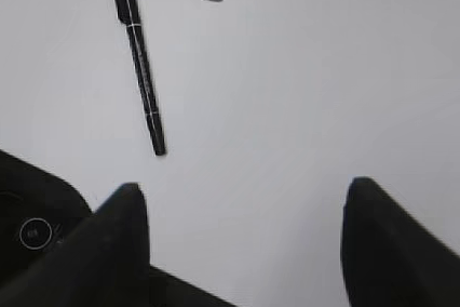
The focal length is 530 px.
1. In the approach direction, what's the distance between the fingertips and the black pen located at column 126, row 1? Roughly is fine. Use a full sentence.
The gripper's remaining advance to be level with the black pen located at column 126, row 1 is 10 in.
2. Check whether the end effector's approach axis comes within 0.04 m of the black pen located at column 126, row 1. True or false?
False.
